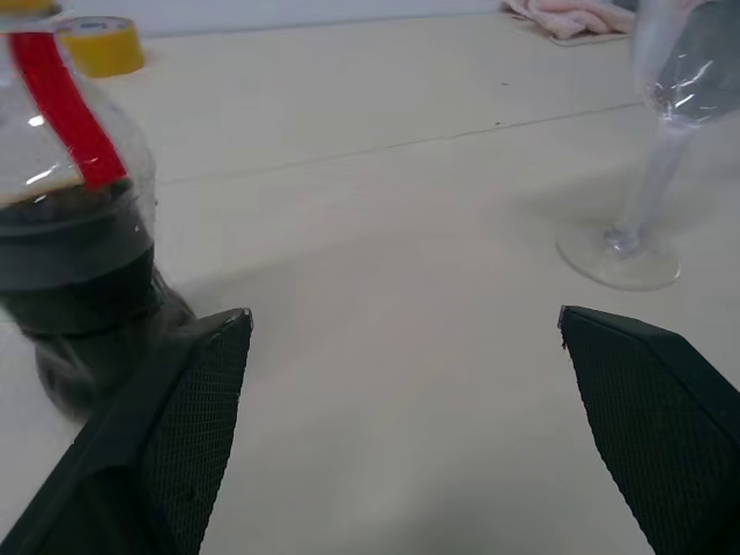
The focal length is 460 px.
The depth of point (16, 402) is 17.7 centimetres.
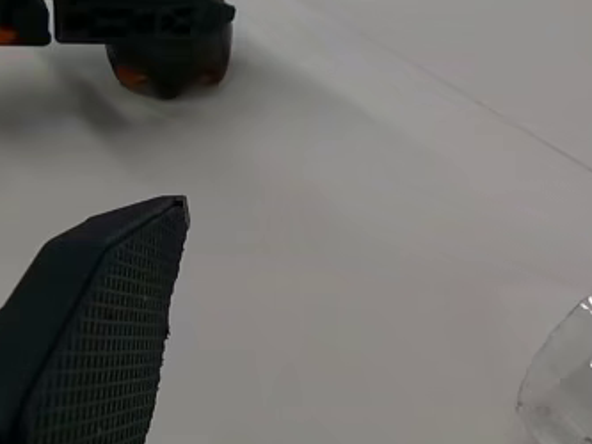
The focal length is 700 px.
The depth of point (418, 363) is 20.4 centimetres.
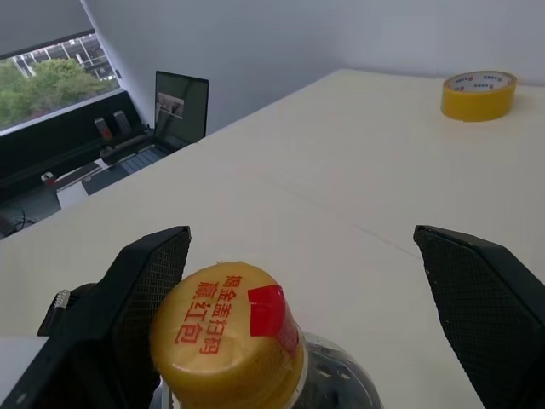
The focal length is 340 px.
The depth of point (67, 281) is 35.8 centimetres.
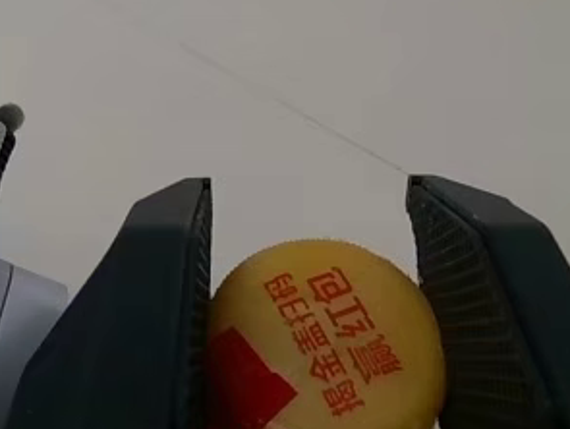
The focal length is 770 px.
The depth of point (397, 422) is 7.8 centimetres.
